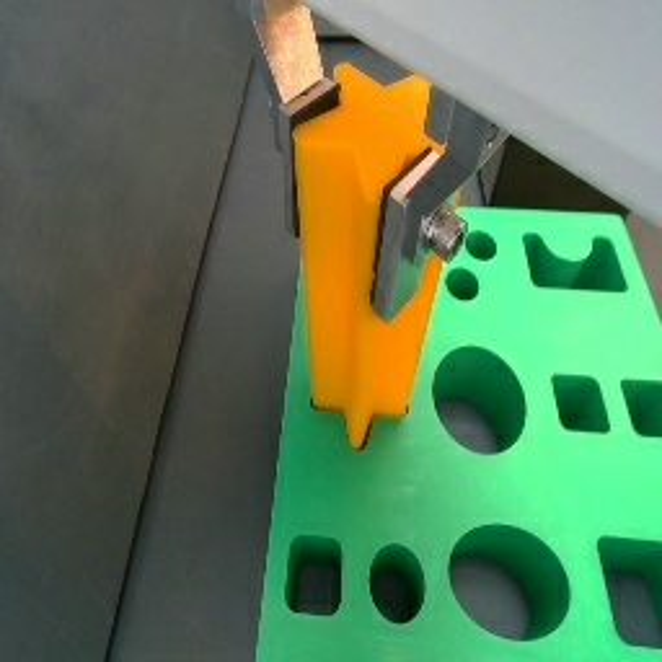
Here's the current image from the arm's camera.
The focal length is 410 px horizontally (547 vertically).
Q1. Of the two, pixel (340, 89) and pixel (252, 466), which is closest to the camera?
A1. pixel (340, 89)

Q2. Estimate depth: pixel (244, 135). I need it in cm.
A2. 43.6 cm

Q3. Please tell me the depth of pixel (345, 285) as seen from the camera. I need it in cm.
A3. 15.0 cm

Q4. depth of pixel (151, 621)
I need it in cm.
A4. 23.5 cm

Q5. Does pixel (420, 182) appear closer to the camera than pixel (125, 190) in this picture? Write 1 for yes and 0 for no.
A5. 1

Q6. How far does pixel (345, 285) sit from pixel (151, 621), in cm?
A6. 19.7 cm

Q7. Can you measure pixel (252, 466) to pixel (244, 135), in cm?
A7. 28.2 cm

